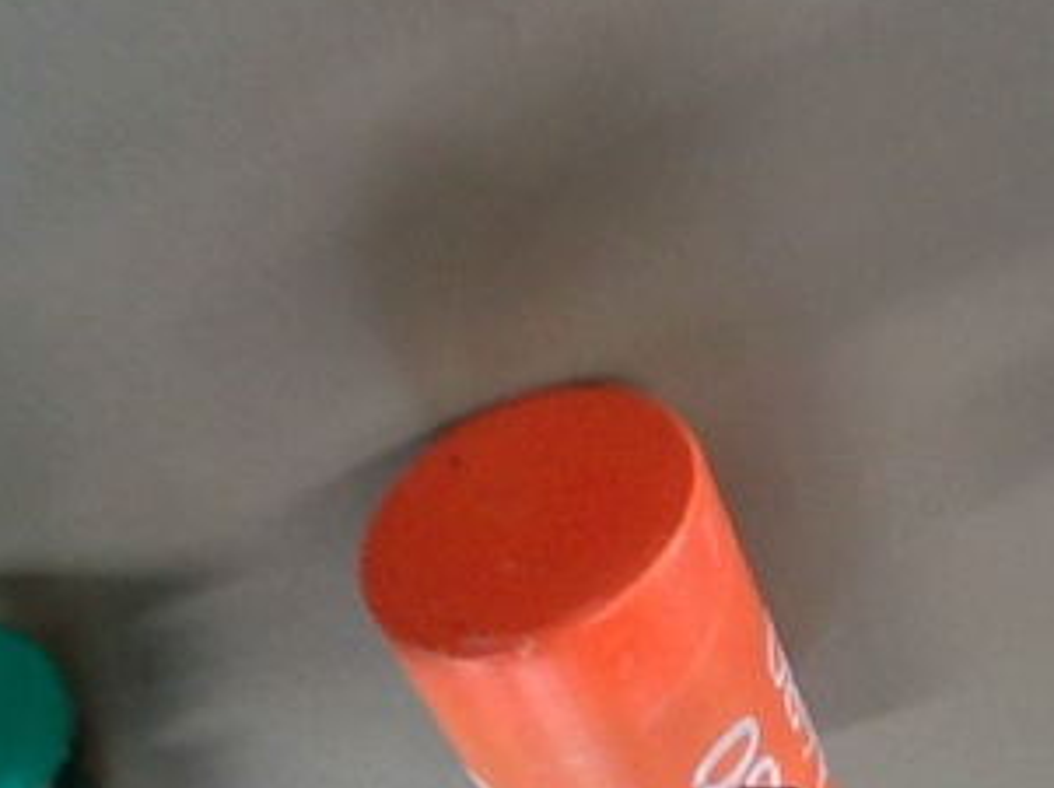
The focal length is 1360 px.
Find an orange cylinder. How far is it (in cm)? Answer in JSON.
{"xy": [600, 698], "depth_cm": 15.7}
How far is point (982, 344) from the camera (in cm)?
18.4
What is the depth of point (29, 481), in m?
0.191
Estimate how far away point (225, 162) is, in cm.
16.4
